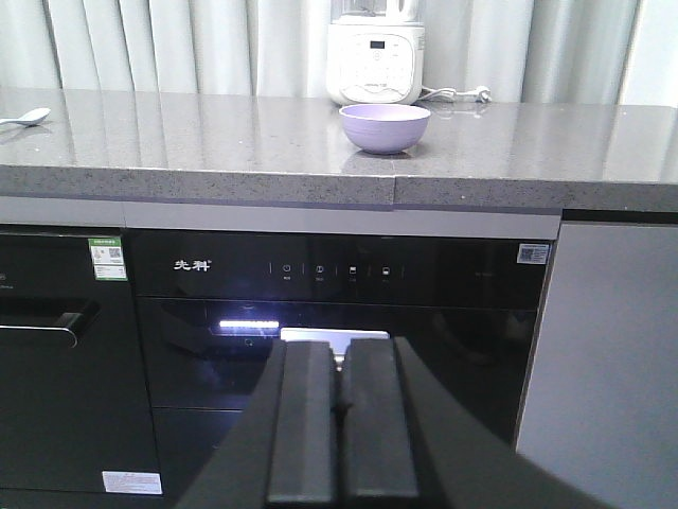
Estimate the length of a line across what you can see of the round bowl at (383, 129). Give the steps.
Actual size ~ 11.7 cm
Edges: (343, 129), (425, 129)
Size in the image = 425 - 343 = 82 px
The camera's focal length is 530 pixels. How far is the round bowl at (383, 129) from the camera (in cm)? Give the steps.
Distance from the camera = focal length * actual size / size in the image = 530 * 11.7 / 82 = 75.6 cm
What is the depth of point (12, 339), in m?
0.752
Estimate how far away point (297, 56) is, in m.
1.255
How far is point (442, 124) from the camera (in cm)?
99.5
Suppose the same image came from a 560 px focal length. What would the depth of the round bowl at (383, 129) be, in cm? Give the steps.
Distance from the camera = focal length * actual size / size in the image = 560 * 11.7 / 82 = 79.9 cm
